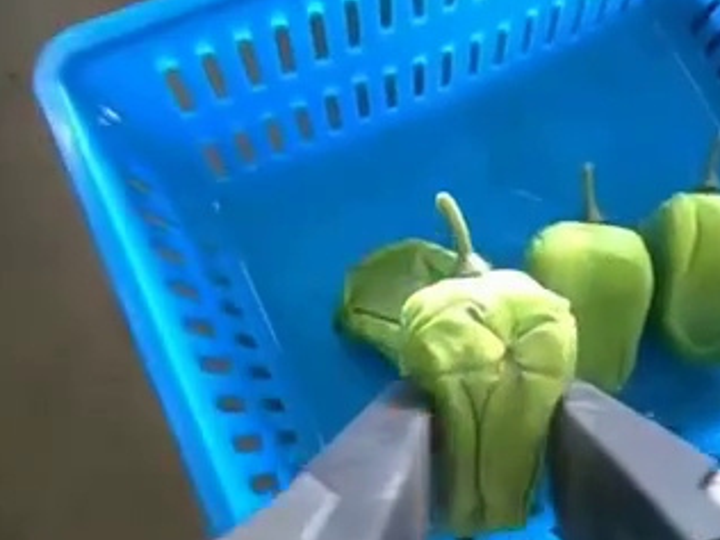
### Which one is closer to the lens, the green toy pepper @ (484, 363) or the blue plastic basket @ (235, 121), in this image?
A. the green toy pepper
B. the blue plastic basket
A.

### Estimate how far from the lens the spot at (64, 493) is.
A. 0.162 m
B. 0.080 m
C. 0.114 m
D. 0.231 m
A.

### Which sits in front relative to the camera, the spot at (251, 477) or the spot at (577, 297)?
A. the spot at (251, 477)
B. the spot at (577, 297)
A.

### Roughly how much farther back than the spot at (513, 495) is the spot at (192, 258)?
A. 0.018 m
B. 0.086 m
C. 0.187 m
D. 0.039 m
D.

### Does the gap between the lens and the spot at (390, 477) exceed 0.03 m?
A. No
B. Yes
B.

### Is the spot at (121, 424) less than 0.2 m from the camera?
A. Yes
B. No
A.

